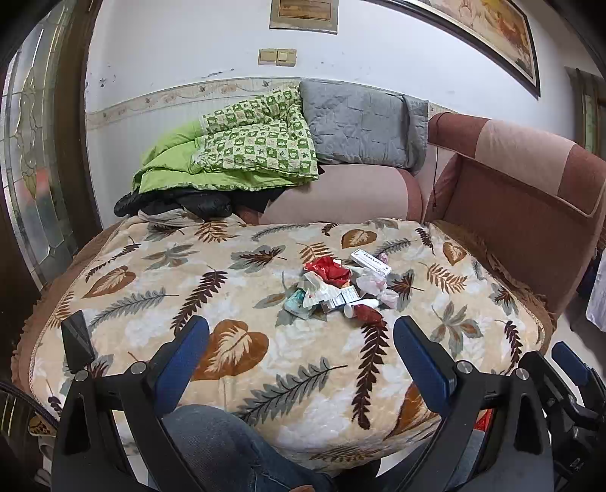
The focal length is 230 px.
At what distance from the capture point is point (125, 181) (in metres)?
0.91

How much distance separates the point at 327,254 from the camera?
658mm

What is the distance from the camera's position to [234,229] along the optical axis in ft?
2.49

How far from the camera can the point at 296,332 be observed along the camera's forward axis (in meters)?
0.41

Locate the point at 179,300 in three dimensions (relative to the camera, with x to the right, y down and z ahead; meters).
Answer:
(-0.260, 0.106, 0.440)

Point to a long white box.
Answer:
(370, 262)

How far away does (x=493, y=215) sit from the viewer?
0.67 metres

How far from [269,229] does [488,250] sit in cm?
81.3

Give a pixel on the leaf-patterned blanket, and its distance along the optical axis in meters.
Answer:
(235, 288), 0.499 meters

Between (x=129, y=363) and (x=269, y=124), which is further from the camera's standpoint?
(x=269, y=124)

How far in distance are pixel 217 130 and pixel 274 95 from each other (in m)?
0.28

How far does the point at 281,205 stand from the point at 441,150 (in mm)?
788

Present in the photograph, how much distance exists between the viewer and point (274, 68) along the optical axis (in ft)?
2.75

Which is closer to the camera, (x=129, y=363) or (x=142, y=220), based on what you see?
(x=129, y=363)

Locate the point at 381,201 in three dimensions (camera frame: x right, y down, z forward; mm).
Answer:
(325, -198, 888)

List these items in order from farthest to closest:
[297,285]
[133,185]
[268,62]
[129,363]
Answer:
[268,62]
[133,185]
[297,285]
[129,363]

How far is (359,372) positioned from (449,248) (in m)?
0.62

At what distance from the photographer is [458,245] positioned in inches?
29.12

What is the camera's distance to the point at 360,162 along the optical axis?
0.92 meters

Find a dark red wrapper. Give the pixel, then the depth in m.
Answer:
(368, 312), 0.414 m
